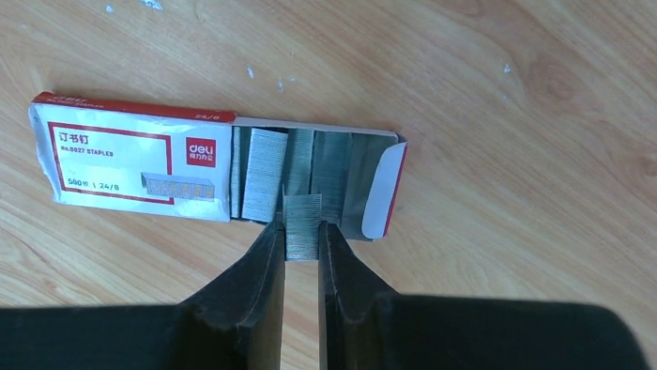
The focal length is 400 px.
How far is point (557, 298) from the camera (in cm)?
16.8
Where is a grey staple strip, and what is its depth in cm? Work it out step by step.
Location: (268, 142)
Edge pixels: (245, 173), (281, 177)
Size in the image = sqrt((281 - 245)**2 + (177 - 173)**2) = 36 px
True size ~ 1.2 cm
Distance from the camera = focal length * true size / size in the image = 400 * 1.2 / 36 = 13.3 cm
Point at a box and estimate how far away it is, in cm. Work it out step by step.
Location: (135, 157)
Edge pixels: (36, 144), (396, 187)
Size in the image = sqrt((396 - 36)**2 + (187 - 144)**2) = 363 px
True size ~ 12.5 cm
Distance from the camera = focal length * true size / size in the image = 400 * 12.5 / 363 = 13.8 cm
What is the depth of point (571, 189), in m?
0.145
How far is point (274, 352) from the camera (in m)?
0.094
